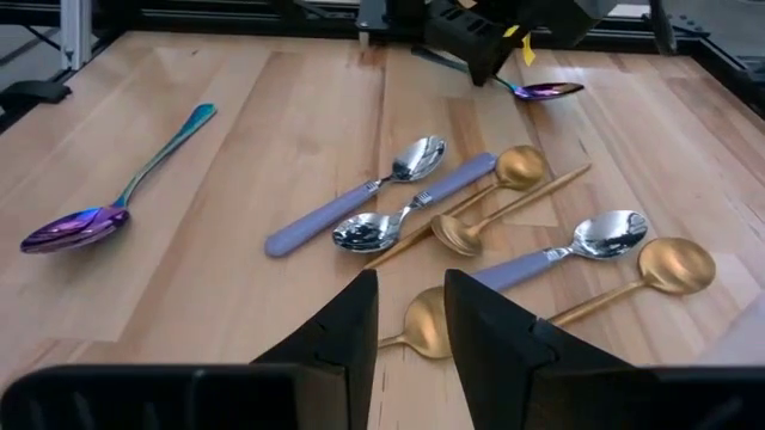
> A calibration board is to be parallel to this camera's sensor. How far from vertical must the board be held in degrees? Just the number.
47
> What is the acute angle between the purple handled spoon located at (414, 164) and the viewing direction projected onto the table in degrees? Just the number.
45
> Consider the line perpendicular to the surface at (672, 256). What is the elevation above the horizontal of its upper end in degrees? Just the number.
67
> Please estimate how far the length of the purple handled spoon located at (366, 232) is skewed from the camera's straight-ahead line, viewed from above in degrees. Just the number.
49
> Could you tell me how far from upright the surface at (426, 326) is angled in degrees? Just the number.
58
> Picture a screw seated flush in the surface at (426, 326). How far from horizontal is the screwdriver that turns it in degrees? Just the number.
58
